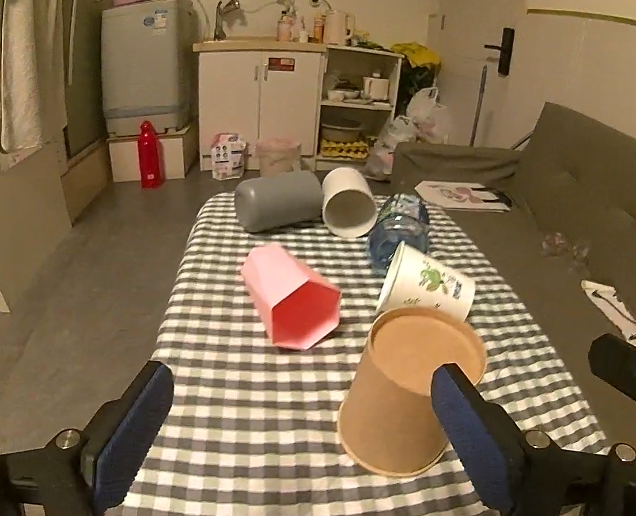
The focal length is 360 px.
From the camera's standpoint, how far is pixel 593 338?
0.624 metres

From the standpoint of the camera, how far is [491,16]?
4.597 ft

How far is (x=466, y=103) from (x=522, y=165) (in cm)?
78.1

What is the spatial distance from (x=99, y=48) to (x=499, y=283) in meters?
2.192

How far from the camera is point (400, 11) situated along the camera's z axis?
1.994 metres

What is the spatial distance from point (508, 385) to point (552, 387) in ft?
0.170

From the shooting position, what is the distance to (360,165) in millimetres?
2222

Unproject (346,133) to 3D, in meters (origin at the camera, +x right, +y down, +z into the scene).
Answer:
(0.186, -0.791, 2.159)

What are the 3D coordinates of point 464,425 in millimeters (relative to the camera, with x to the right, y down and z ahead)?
(40, 45, 82)

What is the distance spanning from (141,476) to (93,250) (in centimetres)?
136.7

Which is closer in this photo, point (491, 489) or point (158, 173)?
point (491, 489)

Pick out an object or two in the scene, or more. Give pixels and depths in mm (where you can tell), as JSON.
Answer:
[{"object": "pink hexagonal cup", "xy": [295, 298], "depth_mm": 270}, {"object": "grey cup", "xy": [277, 201], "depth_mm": 439}, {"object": "checked tablecloth", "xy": [257, 451], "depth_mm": 210}, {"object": "blue water bottle", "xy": [398, 226]}, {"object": "brown paper cup", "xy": [407, 388], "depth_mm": 171}, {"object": "white printed paper cup", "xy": [430, 284], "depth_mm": 305}]

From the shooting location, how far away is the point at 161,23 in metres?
1.435

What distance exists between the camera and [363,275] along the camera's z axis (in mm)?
402

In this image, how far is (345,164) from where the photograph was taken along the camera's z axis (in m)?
2.206

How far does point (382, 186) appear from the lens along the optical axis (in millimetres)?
2055

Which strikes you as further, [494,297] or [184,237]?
[184,237]

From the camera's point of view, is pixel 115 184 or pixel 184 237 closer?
pixel 184 237
